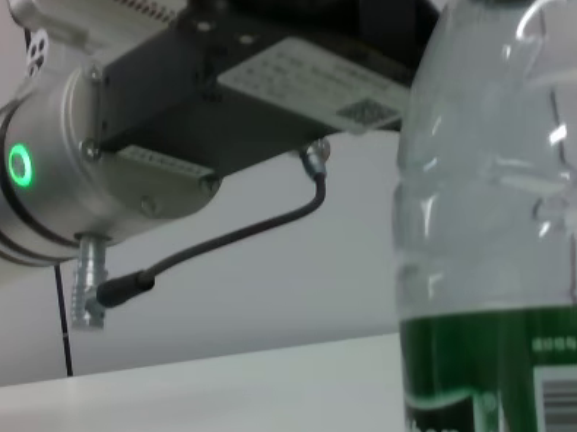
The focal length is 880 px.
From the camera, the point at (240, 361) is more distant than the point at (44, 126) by 439 millimeters.
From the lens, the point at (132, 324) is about 746 millimeters away.
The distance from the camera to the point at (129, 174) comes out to 267 millimeters.
